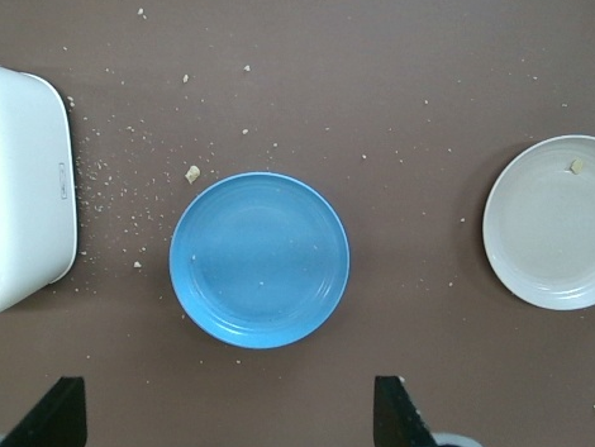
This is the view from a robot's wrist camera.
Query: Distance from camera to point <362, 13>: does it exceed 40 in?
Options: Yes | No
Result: No
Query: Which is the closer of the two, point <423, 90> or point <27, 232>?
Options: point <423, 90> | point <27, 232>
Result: point <27, 232>
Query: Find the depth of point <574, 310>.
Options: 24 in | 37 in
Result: 24 in
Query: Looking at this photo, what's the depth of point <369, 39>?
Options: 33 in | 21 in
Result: 21 in
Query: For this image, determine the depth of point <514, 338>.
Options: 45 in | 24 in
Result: 24 in
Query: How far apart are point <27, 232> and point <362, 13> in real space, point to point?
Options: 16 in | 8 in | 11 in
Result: 16 in
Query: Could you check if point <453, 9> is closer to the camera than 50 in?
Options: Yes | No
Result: Yes
